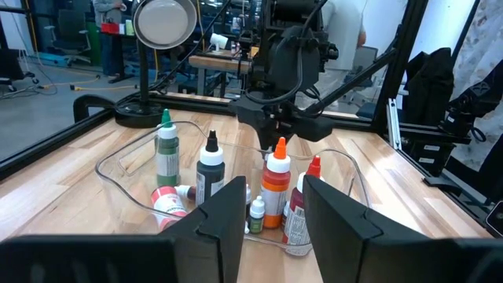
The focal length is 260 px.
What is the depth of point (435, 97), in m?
2.004
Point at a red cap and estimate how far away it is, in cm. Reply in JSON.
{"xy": [315, 167], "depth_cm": 26.9}
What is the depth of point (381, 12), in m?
3.986
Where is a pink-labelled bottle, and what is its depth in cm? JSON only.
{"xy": [295, 236], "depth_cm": 29.5}
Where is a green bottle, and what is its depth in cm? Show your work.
Location: (168, 142)
Edge pixels: (156, 148), (178, 147)
Size in the image = √((178 − 156)² + (148 − 147)²) = 22 px
Physical size ≈ 3.1 cm
Depth = focal length × physical size ÷ size in the image = 260 × 3.1 ÷ 22 = 36.6 cm
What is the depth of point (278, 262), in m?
0.290
